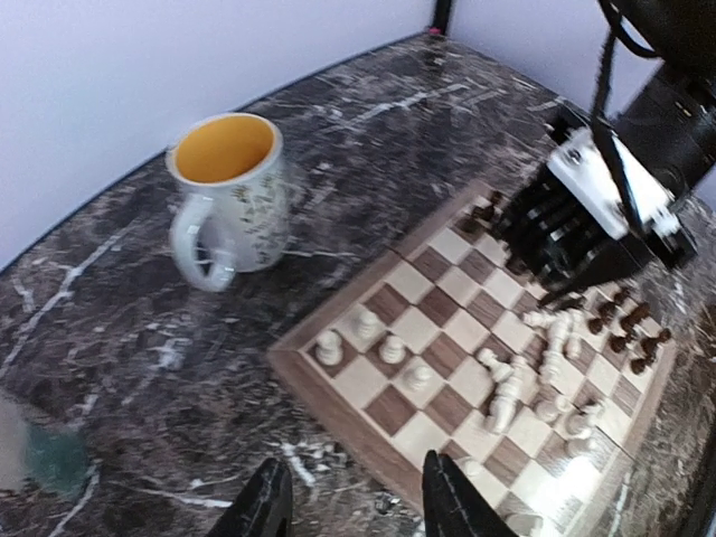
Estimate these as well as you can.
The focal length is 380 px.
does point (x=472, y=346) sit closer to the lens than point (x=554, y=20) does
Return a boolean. True
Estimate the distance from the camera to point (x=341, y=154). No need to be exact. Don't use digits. Forty-four centimetres.
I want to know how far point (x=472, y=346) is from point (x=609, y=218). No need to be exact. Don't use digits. Twenty centimetres.
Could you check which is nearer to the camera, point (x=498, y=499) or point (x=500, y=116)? Point (x=498, y=499).
